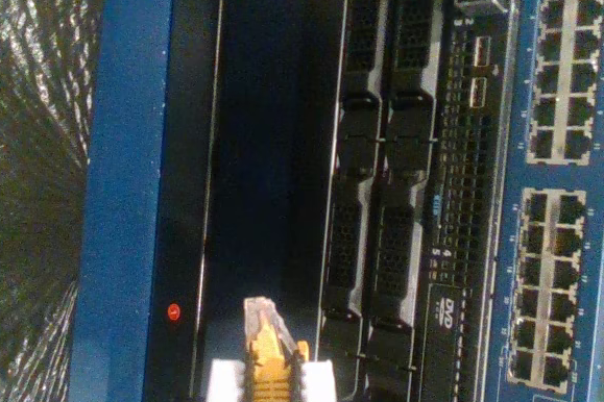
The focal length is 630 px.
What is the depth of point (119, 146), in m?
0.348
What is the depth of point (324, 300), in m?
0.334
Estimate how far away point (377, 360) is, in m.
0.317
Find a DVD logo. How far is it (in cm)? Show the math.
Location: (448, 303)
Edges: (445, 327), (447, 298)
Size in pixels = sqrt((447 - 445)^2 + (327 - 298)^2) = 29 px
Physical size ≈ 1.4 cm
Distance from the camera = focal length * physical size / size in pixels = 630 * 1.4 / 29 = 30.4 cm
